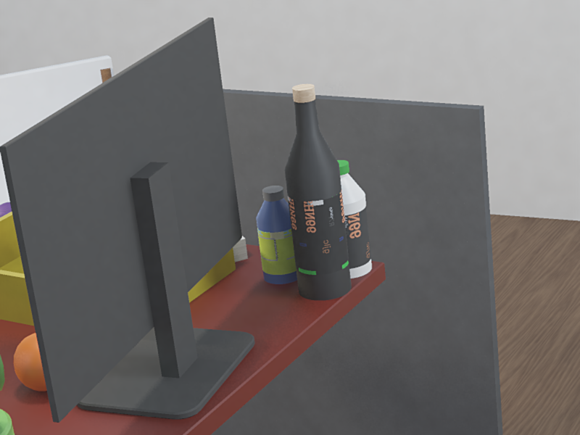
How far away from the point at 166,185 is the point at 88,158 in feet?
0.490

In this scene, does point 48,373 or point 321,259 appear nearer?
point 48,373

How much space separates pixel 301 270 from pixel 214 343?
18.4 cm

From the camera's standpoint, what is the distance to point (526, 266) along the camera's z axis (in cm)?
411.2

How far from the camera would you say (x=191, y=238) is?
1794 millimetres

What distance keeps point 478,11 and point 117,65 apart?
4.635 feet

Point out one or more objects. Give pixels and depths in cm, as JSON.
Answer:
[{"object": "monitor", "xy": [130, 234], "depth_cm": 163.7}]

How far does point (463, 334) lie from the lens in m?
2.413

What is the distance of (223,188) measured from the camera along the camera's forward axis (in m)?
1.883

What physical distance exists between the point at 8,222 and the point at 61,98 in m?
1.473

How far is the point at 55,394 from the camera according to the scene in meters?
1.493

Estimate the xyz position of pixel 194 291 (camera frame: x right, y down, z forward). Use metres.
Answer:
(-0.137, 0.106, 1.960)

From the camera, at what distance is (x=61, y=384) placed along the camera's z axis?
4.937 ft

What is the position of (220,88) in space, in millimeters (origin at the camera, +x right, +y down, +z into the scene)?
(-95, -176, 1862)

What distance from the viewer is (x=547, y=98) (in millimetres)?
4287

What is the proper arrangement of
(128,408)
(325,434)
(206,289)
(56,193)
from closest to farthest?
1. (56,193)
2. (128,408)
3. (206,289)
4. (325,434)

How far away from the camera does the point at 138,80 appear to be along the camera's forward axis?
1.641 m

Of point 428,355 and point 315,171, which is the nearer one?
point 315,171
